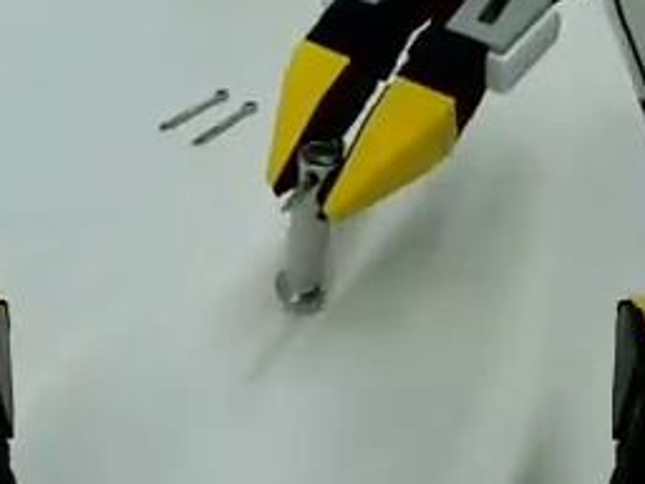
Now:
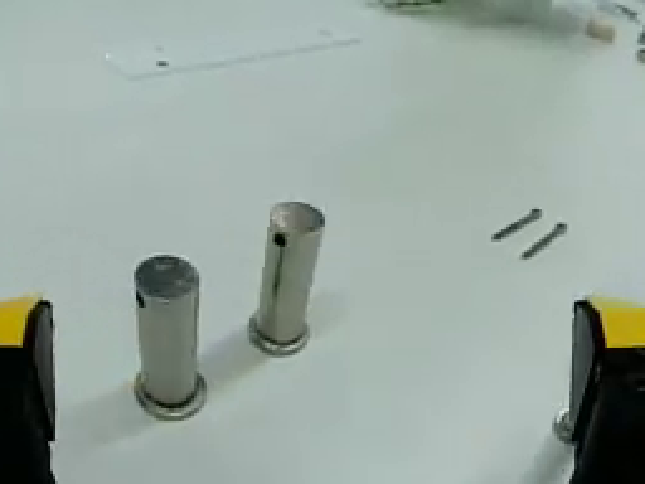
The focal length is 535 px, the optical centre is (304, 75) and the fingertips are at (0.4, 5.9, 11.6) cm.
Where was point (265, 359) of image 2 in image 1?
out of view
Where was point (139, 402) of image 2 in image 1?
out of view
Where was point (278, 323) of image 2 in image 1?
out of view
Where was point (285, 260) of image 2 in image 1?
out of view
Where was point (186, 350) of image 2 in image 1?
out of view
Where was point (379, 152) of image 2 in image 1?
[58, 58]
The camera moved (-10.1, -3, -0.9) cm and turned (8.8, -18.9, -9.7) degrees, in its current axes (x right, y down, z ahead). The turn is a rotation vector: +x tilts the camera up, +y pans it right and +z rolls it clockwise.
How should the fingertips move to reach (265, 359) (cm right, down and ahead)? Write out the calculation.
Same point in image 1: out of view, so can't triangulate
Depth by eye ≈ 19.2 cm
Right of the camera ≈ -1.5 cm
Down from the camera ≈ 11.3 cm
Offset = (right, down, depth) - fingertips = (-1.5, 11.3, 19.2) - (0.4, 5.9, 11.6) = (-1.9, 5.4, 7.6) cm
If I closed now, would that point be between the fingertips? no
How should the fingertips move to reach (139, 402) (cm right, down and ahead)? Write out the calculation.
Same point in image 1: out of view, so can't triangulate
Depth by eye ≈ 16.0 cm
Right of the camera ≈ -5.9 cm
Down from the camera ≈ 11.7 cm
Offset = (right, down, depth) - fingertips = (-5.9, 11.7, 16.0) - (0.4, 5.9, 11.6) = (-6.3, 5.8, 4.4) cm
If I closed now, would that point be between the fingertips? no
